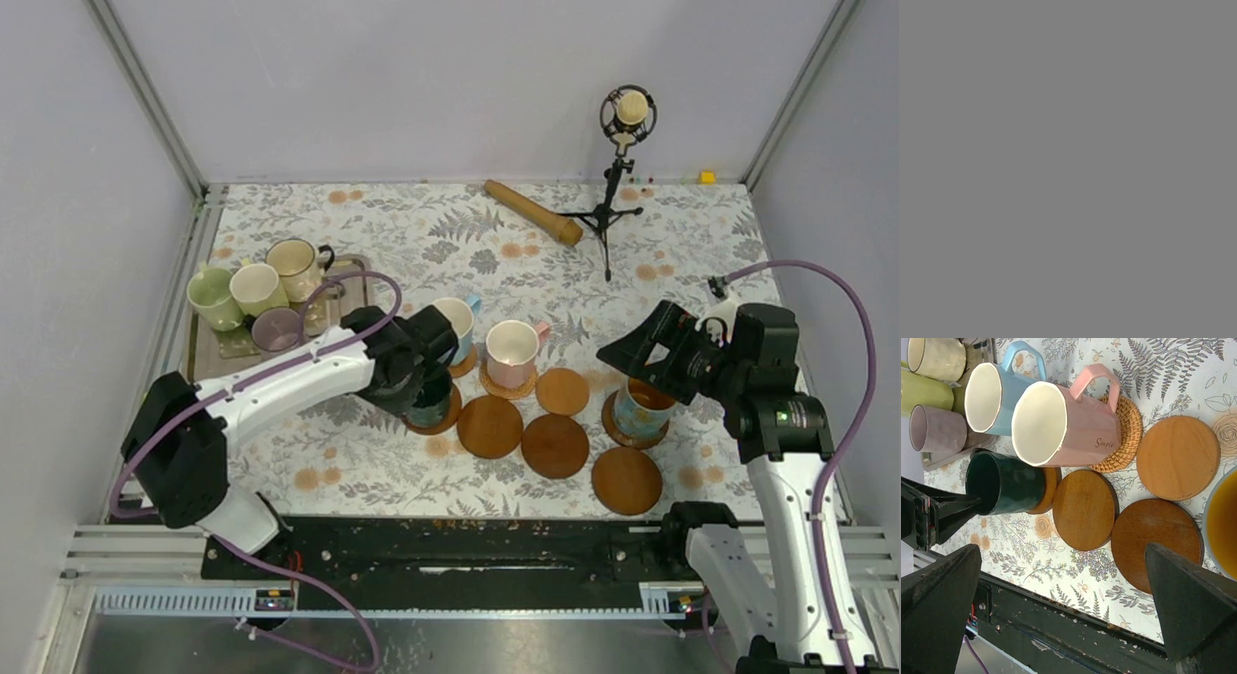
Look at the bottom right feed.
Figure out the distance from the fingertips to the pink mug @ (1073, 422). Use mm. Don't use digits. One hundred sixty-four millimetres.
